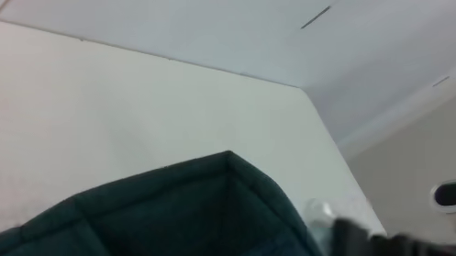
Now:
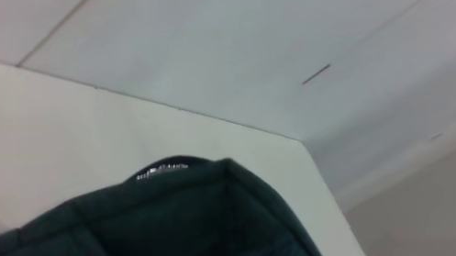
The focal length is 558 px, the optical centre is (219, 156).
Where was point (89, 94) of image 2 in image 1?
[71, 47]
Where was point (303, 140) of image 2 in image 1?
[303, 87]
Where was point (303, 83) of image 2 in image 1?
[300, 28]
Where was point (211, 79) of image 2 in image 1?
[202, 26]
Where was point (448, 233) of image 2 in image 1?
[454, 177]
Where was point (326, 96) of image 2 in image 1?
[325, 41]
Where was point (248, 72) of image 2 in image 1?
[241, 18]
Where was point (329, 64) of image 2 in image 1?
[328, 7]
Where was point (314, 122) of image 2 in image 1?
[314, 68]
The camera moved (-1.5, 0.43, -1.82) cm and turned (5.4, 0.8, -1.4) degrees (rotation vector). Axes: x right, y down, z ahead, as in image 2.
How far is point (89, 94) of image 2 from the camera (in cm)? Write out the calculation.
Match in image 1: (71, 47)
Lens distortion: small
Corrected for the turn = (71, 47) rotated by (-5.4, -0.8, 1.4) degrees = (67, 97)
Parallax in x = 67 - 89 = -22 px
Pixels from centre = 67 - 219 = -152 px
Depth = (focal length * move right - pixels from centre * move ahead) / parallax = (558 * (-1.5) - (-152) * (-1.82)) / (-22) = (-837 - 276.64) / (-22) = -1113.64 / (-22) = 50.6 cm
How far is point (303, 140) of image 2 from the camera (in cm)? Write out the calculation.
Match in image 1: (303, 87)
Lens distortion: small
Corrected for the turn = (303, 87) rotated by (-5.4, -0.8, 1.4) degrees = (295, 142)
Parallax in x = 295 - 303 = -8 px, too small to triangulate
Estimated depth ~ 93.1 cm
